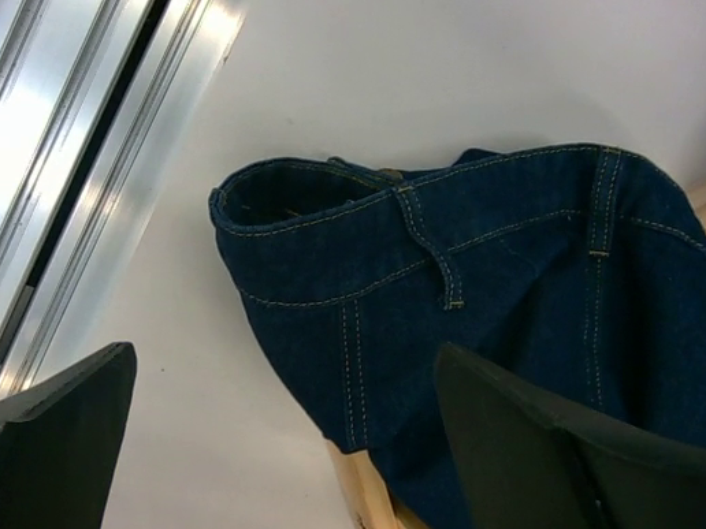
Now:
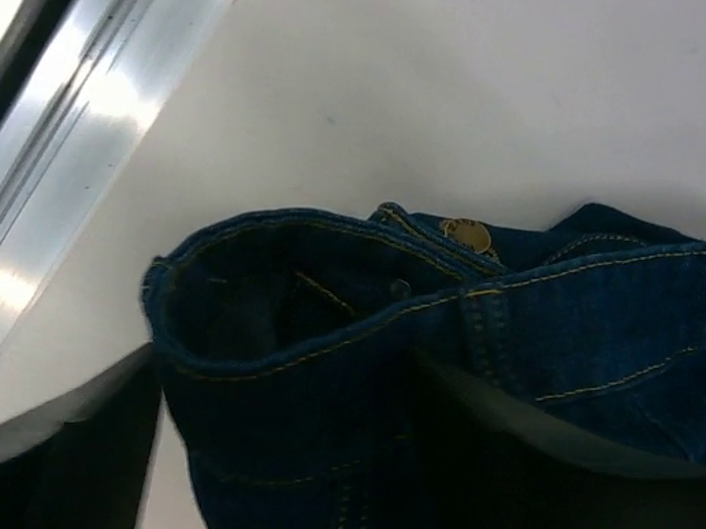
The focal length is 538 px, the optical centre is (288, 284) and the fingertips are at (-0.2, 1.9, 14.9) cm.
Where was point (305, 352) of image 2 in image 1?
[299, 222]
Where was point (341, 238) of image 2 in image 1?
[307, 174]
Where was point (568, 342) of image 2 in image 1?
[456, 215]
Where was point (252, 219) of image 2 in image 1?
[258, 165]
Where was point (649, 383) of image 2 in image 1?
[509, 235]
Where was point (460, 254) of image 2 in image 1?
[378, 176]
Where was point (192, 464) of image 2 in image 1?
[243, 296]
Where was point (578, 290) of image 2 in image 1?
[454, 185]
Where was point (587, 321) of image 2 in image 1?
[463, 203]
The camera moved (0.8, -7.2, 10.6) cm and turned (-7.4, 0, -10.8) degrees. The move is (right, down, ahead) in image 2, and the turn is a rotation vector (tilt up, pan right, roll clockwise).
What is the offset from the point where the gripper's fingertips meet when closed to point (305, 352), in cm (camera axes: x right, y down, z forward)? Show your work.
In image 1: (299, 222)
Lens distortion: small
With the camera's turn undone = (299, 222) rotated by (7.4, 0, 10.8) degrees = (318, 154)
Parallax in y = 154 − 352 = -198 px
Pixels from centre = 154 − 284 = -130 px
Depth = (focal length × move down − pixels from centre × move ahead) ÷ parallax = (538 × (-7.2) − (-130) × 10.6) ÷ (-198) = (-3873.6 − (-1378)) ÷ (-198) = -2495.6 ÷ (-198) = 12.6 cm
Right of the camera = (x − centre x) × depth ÷ focal length = (305 − 288) × 12.6 ÷ 538 = 0.4 cm
Down from the camera = (y − centre y) × depth ÷ focal length = (352 − 284) × 12.6 ÷ 538 = 1.6 cm
From the fingertips = (right, down, depth) − fingertips = (0.4, 1.6, 12.6) − (-0.2, 1.9, 14.9) = (0.6, -0.3, -2.3) cm
Between the fingers? no
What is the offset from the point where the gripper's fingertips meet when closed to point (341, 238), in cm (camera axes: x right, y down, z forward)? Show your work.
In image 1: (307, 174)
Lens distortion: small
With the camera's turn undone = (307, 174) rotated by (7.4, 0, 10.8) degrees = (335, 105)
Parallax in y = 105 − 238 = -133 px
Pixels from centre = 105 − 284 = -179 px
Depth = (focal length × move down − pixels from centre × move ahead) ÷ parallax = (538 × (-7.2) − (-179) × 10.6) ÷ (-133) = (-3873.6 − (-1897.4)) ÷ (-133) = -1976.2 ÷ (-133) = 14.9 cm
Right of the camera = (x − centre x) × depth ÷ focal length = (341 − 288) × 14.9 ÷ 538 = 1.5 cm
Down from the camera = (y − centre y) × depth ÷ focal length = (238 − 284) × 14.9 ÷ 538 = -1.3 cm
From the fingertips = (right, down, depth) − fingertips = (1.5, -1.3, 14.9) − (-0.2, 1.9, 14.9) = (1.7, -3.2, 0.0) cm
Between the fingers? no
